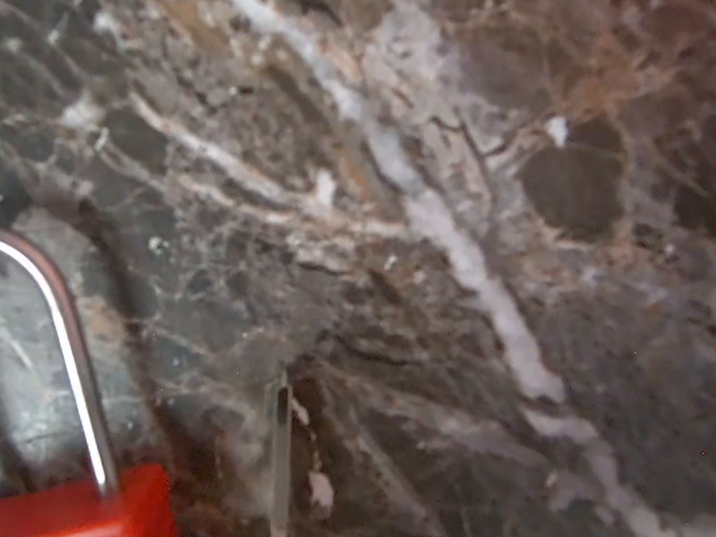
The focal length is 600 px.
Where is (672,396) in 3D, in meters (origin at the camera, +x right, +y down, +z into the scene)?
(0.049, 0.019, 0.105)

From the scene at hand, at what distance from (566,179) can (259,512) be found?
0.07 metres

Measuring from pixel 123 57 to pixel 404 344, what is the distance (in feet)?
0.20

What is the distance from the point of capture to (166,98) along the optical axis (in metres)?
0.09

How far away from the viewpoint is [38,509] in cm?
8.3

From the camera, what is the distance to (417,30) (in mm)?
96

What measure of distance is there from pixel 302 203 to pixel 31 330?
0.158 ft

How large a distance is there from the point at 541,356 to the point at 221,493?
56 millimetres

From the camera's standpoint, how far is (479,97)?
0.320 ft

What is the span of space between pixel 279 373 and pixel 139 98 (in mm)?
46

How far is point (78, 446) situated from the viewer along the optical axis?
94 mm

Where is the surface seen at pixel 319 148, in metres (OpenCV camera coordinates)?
(-0.007, -0.017, 0.095)

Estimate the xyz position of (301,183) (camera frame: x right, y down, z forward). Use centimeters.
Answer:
(-0.9, -1.2, 9.5)

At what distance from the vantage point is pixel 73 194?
91mm

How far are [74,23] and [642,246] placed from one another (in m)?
0.09

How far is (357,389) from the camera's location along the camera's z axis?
0.10 m

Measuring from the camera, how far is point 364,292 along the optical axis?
98mm

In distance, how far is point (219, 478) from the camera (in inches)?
3.84
